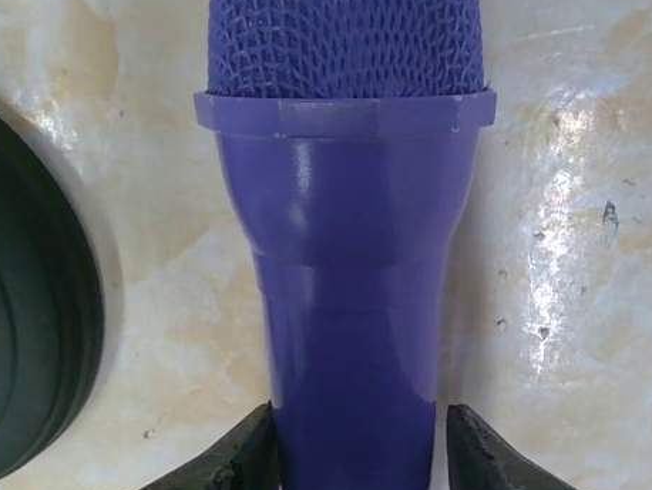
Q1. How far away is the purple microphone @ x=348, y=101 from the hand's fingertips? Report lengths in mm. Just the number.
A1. 80

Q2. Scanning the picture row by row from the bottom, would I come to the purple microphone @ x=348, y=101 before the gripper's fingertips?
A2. no

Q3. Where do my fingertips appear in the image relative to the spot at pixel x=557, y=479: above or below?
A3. above

